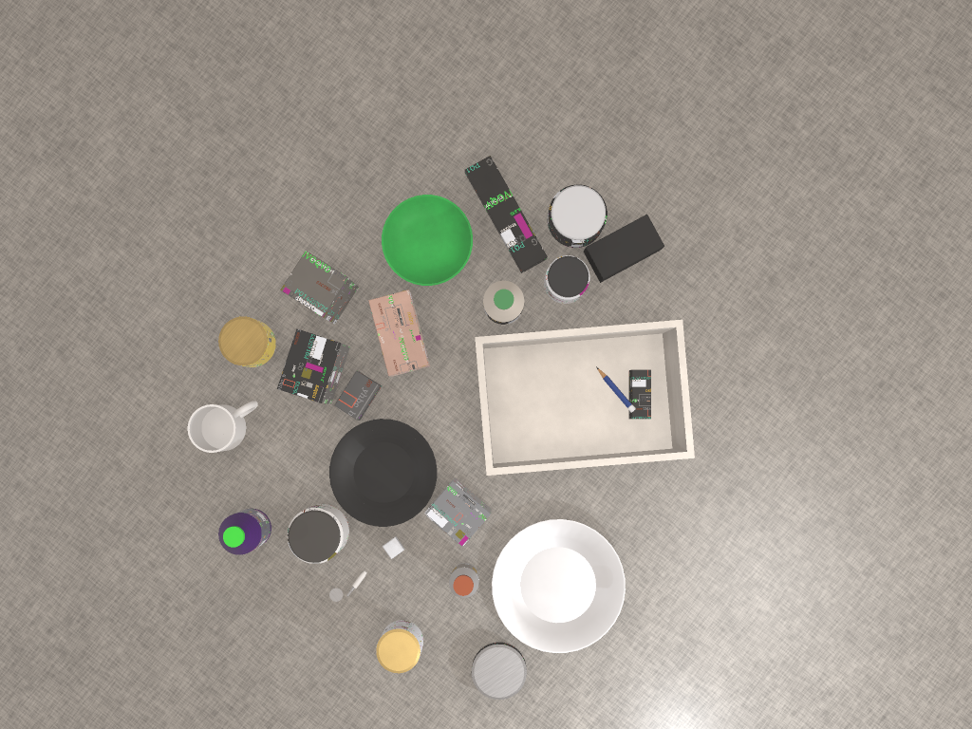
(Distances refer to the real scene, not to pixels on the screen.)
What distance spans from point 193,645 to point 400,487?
1.331 feet

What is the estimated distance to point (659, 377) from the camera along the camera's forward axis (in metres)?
2.803

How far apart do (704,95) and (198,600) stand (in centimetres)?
111.7

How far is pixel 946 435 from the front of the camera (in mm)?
2801

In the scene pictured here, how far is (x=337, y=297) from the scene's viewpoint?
2.634 m

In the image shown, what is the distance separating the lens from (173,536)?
2.804 m

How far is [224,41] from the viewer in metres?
2.824

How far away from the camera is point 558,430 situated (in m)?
2.802

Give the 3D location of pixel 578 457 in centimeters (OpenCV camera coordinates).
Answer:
(14.3, 14.3, 277.0)

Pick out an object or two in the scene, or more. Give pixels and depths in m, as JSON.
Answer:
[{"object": "box", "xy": [399, 333], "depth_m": 2.736}]

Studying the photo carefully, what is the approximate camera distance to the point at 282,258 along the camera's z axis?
281.4cm

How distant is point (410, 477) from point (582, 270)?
428 millimetres

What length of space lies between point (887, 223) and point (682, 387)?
0.484 meters

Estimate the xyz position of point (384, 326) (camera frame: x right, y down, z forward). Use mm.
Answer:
(-154, -58, 2737)

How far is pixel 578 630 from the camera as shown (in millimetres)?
2785
